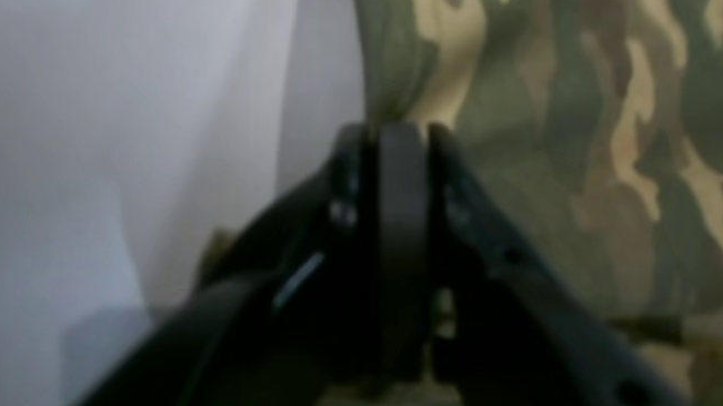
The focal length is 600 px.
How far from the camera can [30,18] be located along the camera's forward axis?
19.7cm

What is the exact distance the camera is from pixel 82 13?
194 millimetres

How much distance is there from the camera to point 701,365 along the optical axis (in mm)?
149

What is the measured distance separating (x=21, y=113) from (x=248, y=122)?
75mm

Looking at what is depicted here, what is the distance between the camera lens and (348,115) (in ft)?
0.580

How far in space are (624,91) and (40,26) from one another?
179mm

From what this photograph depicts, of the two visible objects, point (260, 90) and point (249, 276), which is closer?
point (249, 276)

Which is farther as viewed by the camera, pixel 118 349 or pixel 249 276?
pixel 118 349

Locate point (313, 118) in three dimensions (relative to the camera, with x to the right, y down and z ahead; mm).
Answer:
(-14, -25, 179)

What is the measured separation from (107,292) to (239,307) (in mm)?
128

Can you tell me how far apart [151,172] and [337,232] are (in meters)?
0.111

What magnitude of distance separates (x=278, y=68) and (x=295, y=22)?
0.015 metres

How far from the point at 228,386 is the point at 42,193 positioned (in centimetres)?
15.1

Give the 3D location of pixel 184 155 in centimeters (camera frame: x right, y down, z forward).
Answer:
(-5.3, -1.4, 18.5)

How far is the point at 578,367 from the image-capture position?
65 mm

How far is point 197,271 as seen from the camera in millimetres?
182

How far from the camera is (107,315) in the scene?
0.186 metres

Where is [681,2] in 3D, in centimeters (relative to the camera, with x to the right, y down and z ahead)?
(8.7, -5.4, 15.9)

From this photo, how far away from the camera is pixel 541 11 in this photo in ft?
0.522

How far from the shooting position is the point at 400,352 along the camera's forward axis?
0.103 metres
